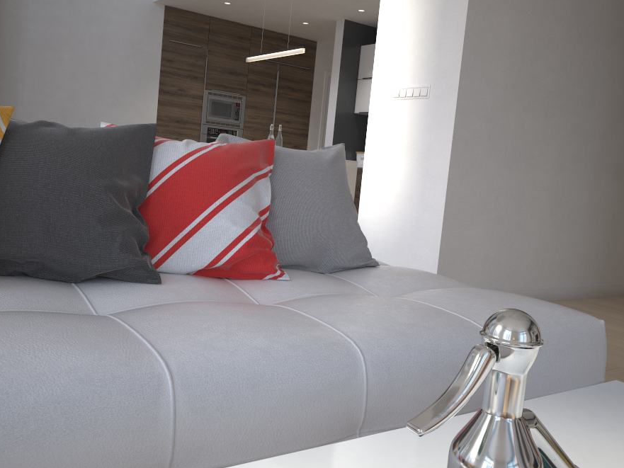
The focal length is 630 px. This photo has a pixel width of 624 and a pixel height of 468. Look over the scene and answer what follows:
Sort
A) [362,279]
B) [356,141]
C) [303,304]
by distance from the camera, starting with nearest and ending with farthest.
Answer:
[303,304] < [362,279] < [356,141]

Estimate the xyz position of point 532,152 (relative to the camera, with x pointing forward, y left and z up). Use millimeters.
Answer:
(4035, -1407, 521)

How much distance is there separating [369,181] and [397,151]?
316 millimetres

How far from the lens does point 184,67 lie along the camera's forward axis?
7.61 metres

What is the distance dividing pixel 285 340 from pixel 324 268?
2.73 ft

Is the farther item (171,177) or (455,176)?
(455,176)

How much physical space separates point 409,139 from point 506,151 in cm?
60

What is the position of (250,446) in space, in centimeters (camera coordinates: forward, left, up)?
(110, 11, -37)

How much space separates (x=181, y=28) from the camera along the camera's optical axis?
296 inches

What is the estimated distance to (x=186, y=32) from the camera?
7.56 meters

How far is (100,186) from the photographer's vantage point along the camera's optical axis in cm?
152

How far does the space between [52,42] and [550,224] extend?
17.8ft

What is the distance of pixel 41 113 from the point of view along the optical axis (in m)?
6.73

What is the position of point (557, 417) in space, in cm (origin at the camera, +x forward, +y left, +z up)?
(88, -34, -25)

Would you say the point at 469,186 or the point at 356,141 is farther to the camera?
the point at 356,141

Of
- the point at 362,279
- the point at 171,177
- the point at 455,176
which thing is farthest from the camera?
the point at 455,176

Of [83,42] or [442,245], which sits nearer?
[442,245]

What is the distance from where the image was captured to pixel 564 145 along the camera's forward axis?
4234mm

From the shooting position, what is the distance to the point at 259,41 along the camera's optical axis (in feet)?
26.8

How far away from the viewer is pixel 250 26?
8052mm

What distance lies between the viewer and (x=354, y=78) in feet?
24.5

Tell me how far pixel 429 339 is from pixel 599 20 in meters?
3.73

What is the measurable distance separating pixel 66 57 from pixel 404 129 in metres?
4.55
